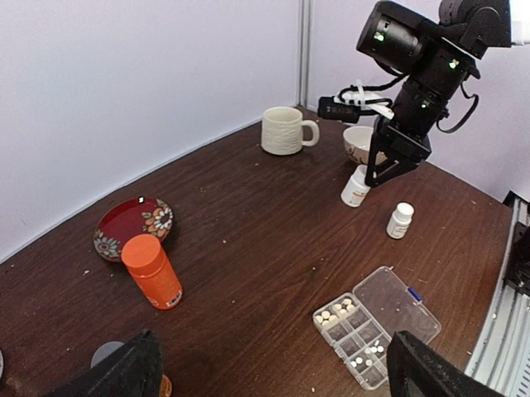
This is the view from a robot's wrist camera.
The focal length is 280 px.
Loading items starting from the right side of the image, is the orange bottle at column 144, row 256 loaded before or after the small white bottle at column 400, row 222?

After

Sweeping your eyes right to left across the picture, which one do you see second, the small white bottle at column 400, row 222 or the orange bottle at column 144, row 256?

The orange bottle

